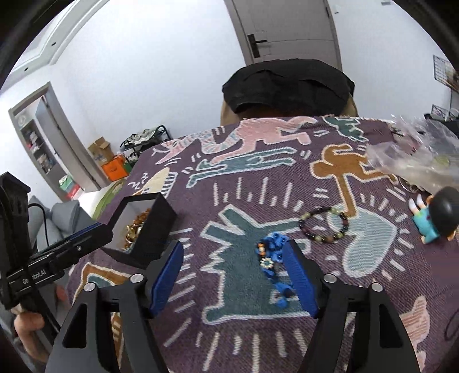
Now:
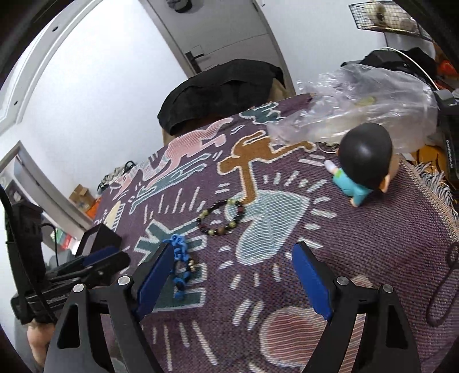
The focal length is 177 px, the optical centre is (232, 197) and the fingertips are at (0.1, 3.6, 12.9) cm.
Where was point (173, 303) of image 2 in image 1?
[270, 310]
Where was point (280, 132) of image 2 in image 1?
[383, 161]
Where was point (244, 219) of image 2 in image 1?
[348, 233]
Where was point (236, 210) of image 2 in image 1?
[340, 221]
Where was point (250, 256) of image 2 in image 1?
[355, 269]
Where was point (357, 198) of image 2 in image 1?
[428, 238]
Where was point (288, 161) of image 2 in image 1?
[379, 187]
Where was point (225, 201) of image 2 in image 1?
[328, 208]
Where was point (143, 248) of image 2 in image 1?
[217, 237]
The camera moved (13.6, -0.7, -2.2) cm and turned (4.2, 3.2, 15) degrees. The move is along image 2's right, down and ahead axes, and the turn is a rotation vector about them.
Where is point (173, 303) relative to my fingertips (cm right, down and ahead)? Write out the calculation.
Match in image 1: (270, 310)
Lens distortion: too large to triangulate
Depth by eye: about 17.8 cm
Right of the camera: about -7.2 cm
Down from the camera: about 12.8 cm
Offset = (right, down, depth) - fingertips = (-7.2, 12.8, 17.8) - (0.1, 3.6, 12.9) = (-7.3, 9.2, 4.9) cm
Would closing now pinch that exact spot? no
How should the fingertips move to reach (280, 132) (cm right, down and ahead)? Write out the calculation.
Match in image 1: (383, 161)
Lens distortion: too large to triangulate
Depth by eye: about 24.6 cm
Right of the camera: about 7.3 cm
Down from the camera: about -9.7 cm
Offset = (right, down, depth) - fingertips = (7.3, -9.7, 24.6) - (0.1, 3.6, 12.9) = (7.2, -13.3, 11.7) cm
Would closing now pinch that exact spot? no
